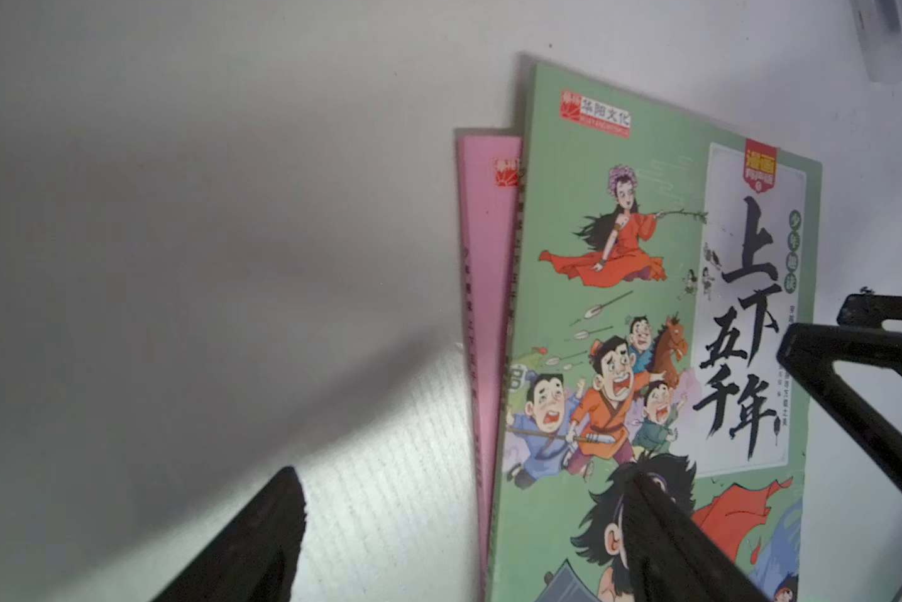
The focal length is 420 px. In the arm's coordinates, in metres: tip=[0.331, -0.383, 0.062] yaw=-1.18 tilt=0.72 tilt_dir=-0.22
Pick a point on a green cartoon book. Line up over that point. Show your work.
Green cartoon book: at (667, 254)
Going straight down, the gripper lands at: (411, 438)
Gap right in the picture ≈ 0.105 m
Gap up in the picture ≈ 0.053 m
Picture right, in the arm's axes = (cos(yaw), sin(yaw)) = (cos(-1.18), sin(-1.18)) = (0.381, -0.925)
Picture up, in the arm's axes = (-sin(yaw), cos(yaw)) = (0.925, 0.381)
Move = gap right * picture right + gap up * picture up = 0.105 * (0.381, -0.925) + 0.053 * (0.925, 0.381) = (0.089, -0.077) m
Goal = tip + move = (0.331, -0.383) + (0.089, -0.077) = (0.420, -0.460) m
Length of the move = sqrt(0.089^2 + (-0.077)^2) = 0.118 m
Lined up before moving (within 0.02 m)? 0.118 >= 0.02, so no
